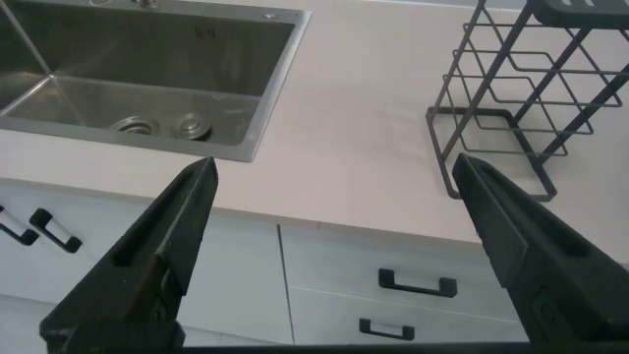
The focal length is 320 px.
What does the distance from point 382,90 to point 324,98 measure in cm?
9.4

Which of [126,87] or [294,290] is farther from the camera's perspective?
[126,87]

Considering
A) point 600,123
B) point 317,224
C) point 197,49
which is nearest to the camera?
point 317,224

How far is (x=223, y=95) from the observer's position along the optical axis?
2.278ft

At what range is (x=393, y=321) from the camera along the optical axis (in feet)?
1.863

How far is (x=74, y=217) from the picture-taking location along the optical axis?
43.5 centimetres

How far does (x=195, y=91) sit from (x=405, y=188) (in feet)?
1.733

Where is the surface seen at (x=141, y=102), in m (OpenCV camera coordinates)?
(-0.363, -0.163, 0.682)

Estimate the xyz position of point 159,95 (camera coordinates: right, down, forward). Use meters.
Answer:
(-0.329, -0.181, 0.695)

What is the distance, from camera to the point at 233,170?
15.05 inches

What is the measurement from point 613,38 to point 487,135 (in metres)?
0.501

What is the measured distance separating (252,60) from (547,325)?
0.658 metres

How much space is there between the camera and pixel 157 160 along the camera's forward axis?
38.6 cm

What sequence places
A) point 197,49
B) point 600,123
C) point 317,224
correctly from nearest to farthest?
point 317,224 < point 600,123 < point 197,49

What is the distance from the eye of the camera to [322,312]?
593 mm

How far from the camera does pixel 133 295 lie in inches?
2.79

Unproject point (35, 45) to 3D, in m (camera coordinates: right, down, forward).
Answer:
(-0.594, -0.288, 0.690)

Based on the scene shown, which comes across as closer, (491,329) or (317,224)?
(317,224)

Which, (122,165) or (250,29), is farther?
(250,29)

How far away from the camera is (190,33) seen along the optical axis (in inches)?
25.10

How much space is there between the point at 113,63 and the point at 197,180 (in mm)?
748

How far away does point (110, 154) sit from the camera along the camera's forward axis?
1.274 ft

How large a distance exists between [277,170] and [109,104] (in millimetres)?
507
